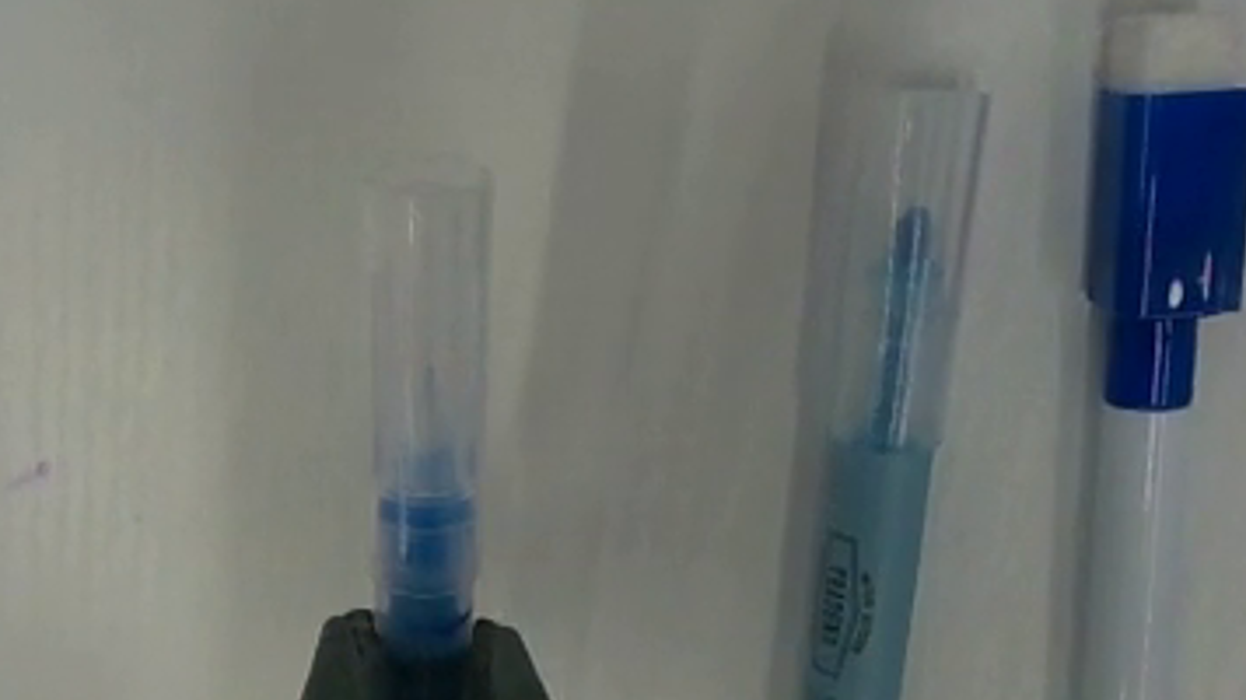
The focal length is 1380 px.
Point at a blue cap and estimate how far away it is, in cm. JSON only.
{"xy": [1174, 159], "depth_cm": 13.5}
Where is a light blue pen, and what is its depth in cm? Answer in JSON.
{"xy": [908, 141], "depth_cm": 14.7}
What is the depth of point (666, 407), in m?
0.159
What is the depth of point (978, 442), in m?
0.156
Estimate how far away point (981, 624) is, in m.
0.162
